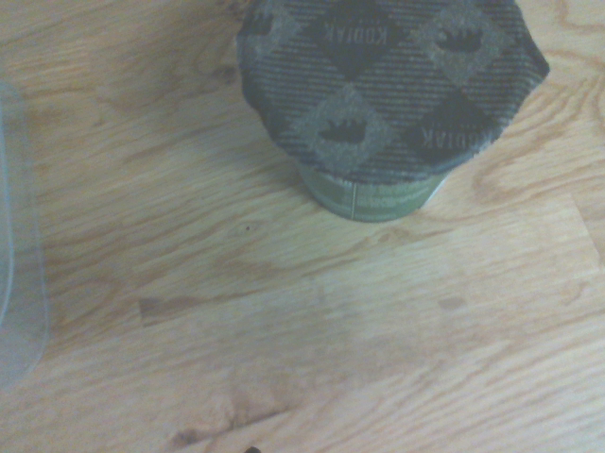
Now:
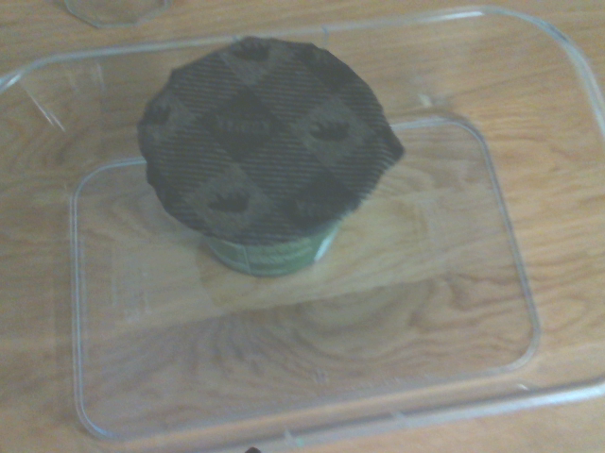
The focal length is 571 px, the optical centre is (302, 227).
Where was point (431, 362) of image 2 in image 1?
out of view
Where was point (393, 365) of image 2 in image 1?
out of view
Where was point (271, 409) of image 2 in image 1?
out of view
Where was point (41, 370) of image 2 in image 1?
out of view
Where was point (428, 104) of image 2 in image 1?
out of view
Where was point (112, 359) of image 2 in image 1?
out of view
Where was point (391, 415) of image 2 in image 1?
out of view
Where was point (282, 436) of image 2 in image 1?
out of view
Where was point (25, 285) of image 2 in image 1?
out of view
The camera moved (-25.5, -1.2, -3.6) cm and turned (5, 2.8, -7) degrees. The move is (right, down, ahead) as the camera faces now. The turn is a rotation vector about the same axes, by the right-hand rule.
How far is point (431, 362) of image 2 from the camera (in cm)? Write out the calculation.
In image 1: out of view, so can't triangulate
Depth ≈ 27.2 cm
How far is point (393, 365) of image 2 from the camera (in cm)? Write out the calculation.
In image 1: out of view, so can't triangulate
Depth ≈ 27.1 cm
